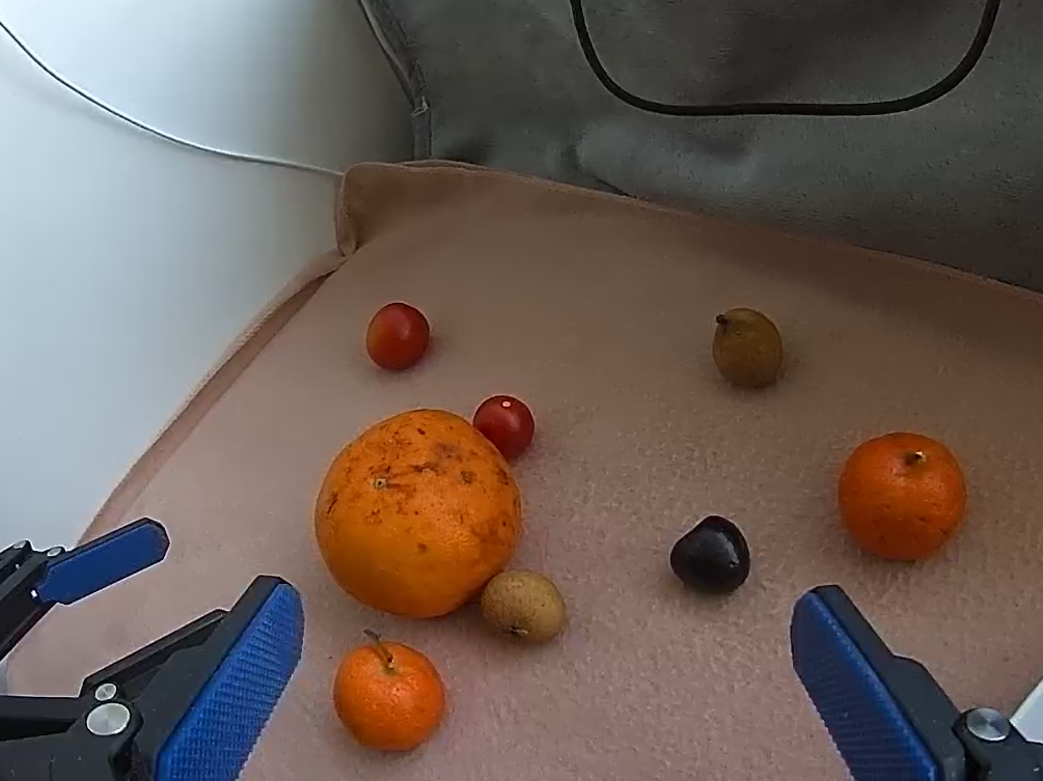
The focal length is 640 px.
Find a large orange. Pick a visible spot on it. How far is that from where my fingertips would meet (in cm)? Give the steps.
Where the fingertips would meet: pixel (547, 589), depth ≈ 12.9 cm
Large orange: pixel (419, 502), depth ≈ 19.8 cm
Forward = object depth - fingertip depth = 19.8 - 12.9 = 6.9 cm
Right of the fingertips ≈ -3.9 cm
Down from the fingertips ≈ -0.8 cm
Straight-line distance = sqrt(forward^2 + right^2 + down^2) = sqrt(6.9^2 + (-3.9)^2 + (-0.8)^2) = 8.0 cm
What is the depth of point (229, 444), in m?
0.324
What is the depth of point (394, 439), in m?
0.212
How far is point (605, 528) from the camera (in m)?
0.223
